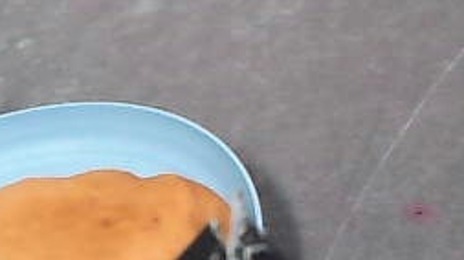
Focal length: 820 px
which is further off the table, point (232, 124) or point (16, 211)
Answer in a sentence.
It's point (16, 211).
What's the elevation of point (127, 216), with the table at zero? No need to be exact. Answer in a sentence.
It's 5 cm up.
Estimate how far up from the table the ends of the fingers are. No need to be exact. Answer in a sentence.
The drop is 12 cm.
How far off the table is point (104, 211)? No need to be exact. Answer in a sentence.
It's 6 cm up.
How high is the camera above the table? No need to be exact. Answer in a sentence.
The camera is at 22 cm.
